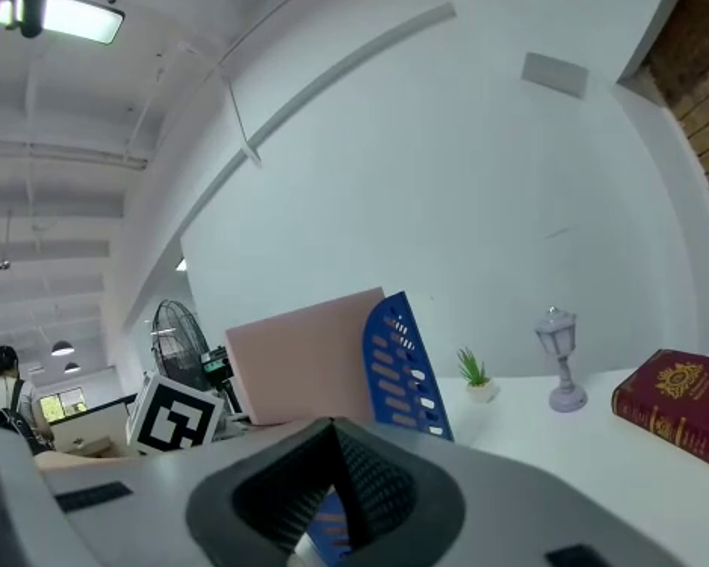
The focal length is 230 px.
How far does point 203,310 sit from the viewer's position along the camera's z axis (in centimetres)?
143.1

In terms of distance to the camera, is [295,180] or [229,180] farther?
[229,180]

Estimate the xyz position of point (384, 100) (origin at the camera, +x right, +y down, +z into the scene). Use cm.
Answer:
(13.2, -74.9, 80.4)

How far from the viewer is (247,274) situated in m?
1.19

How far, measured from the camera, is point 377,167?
84.2 centimetres

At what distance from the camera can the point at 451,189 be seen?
0.74m

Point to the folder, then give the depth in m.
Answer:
(303, 357), 0.252 m

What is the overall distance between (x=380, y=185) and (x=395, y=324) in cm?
68.9

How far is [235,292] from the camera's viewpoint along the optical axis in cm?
124.6

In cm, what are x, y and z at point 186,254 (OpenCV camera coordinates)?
(-127.8, -23.8, 149.3)

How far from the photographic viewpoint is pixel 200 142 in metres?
1.30

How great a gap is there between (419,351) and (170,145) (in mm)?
2492

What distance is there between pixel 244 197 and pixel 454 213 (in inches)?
42.24

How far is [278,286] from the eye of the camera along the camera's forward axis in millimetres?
1088

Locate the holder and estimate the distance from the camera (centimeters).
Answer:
(405, 360), 29.7 centimeters

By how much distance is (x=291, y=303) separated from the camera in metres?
1.06

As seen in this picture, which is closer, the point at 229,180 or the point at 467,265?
the point at 467,265

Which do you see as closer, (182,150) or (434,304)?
(434,304)

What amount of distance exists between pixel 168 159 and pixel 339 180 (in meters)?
1.81
